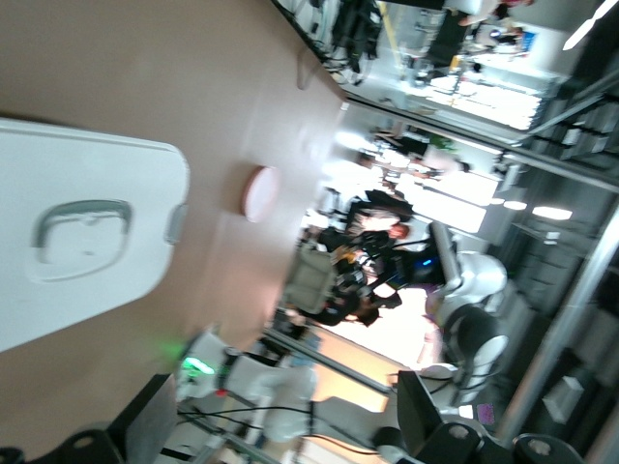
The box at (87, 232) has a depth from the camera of 42.7 centimeters.
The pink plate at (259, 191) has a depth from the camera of 115.4 centimeters.
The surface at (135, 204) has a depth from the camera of 48.1 centimeters.
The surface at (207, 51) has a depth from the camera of 71.4 centimeters.
